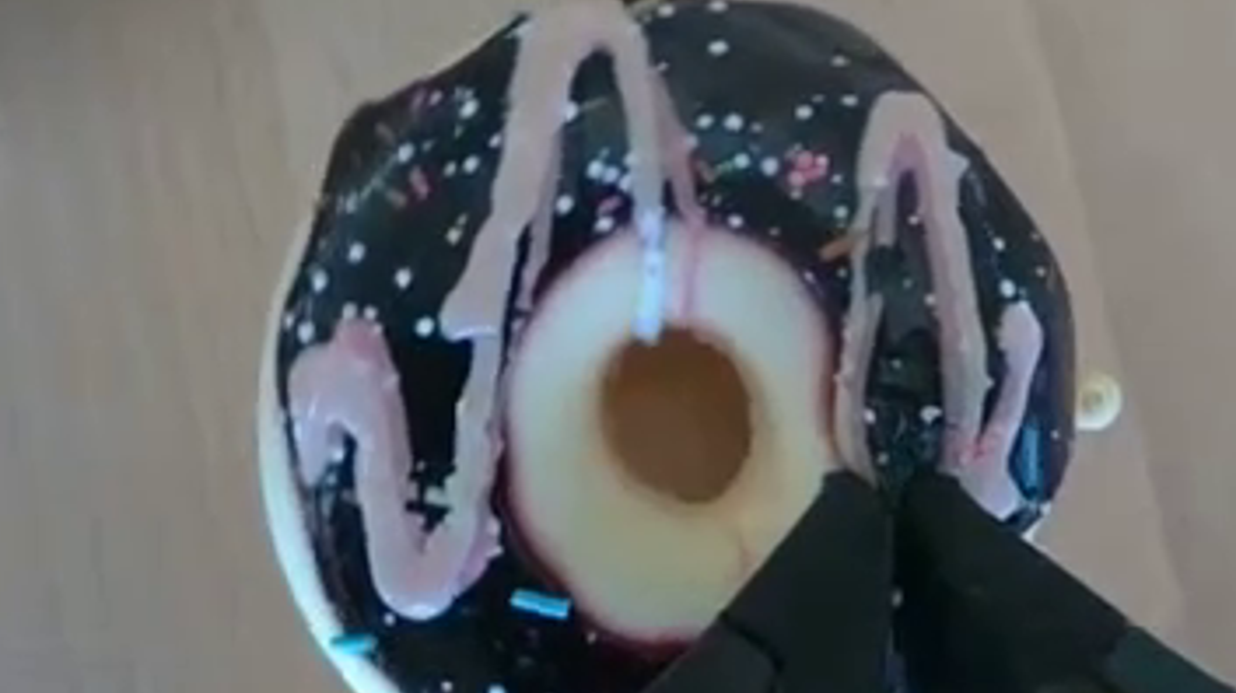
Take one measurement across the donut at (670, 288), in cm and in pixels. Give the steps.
Real size ≈ 7.9 cm
Edge pixels: (271, 514), (992, 170)
Size in the image = √((992 − 271)² + (514 − 170)²) = 799 px
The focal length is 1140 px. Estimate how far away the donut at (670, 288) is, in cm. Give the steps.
Distance from the camera = focal length × real size / size in the image = 1140 × 7.9 / 799 = 11.3 cm
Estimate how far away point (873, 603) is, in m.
0.080
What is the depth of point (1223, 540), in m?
0.137
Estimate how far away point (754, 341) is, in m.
0.108
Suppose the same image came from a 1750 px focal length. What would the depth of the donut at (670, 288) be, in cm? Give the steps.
Distance from the camera = focal length × real size / size in the image = 1750 × 7.9 / 799 = 17.3 cm
